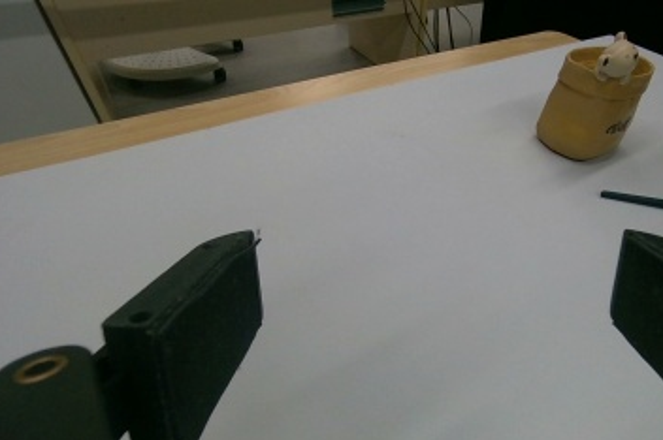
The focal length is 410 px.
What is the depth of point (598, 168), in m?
0.361
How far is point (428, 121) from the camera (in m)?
0.405
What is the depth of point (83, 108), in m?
1.178
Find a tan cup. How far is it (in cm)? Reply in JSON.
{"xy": [592, 106], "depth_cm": 33.5}
